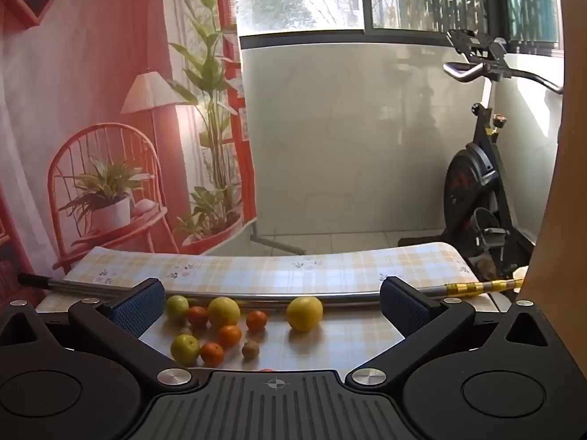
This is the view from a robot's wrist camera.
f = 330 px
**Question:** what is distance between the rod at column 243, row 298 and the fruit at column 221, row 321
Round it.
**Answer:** 0.07 m.

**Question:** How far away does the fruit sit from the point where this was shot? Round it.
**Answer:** 0.51 m.

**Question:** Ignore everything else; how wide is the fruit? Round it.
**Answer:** 0.05 m.

